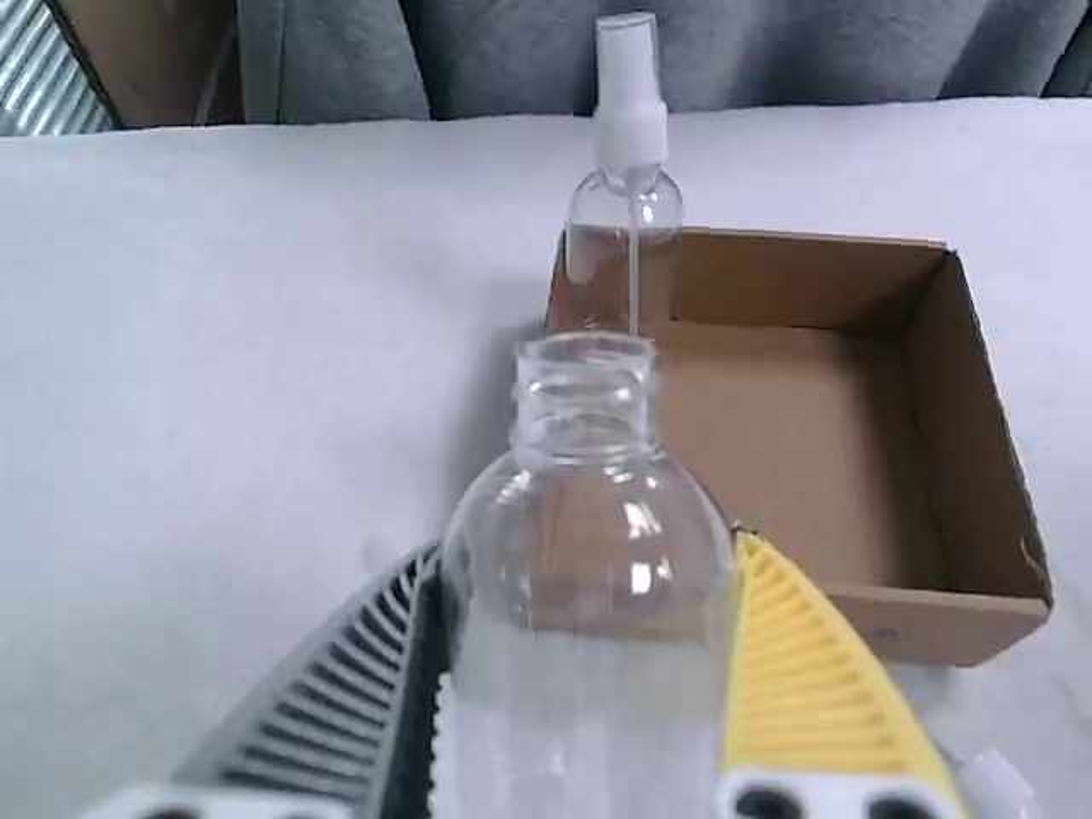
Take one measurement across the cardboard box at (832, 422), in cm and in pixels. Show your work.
True size: about 17.8 cm
Opposite edges: (778, 235), (902, 659)
Size in pixels = sqrt((902 - 778)^2 + (659 - 235)^2) = 442 px
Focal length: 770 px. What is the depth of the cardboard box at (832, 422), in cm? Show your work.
Depth = focal length * true size / size in pixels = 770 * 17.8 / 442 = 31.0 cm
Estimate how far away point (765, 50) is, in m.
0.47
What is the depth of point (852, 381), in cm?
35.0
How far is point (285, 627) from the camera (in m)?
0.28
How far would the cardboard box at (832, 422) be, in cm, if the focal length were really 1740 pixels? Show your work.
Depth = focal length * true size / size in pixels = 1740 * 17.8 / 442 = 70.1 cm
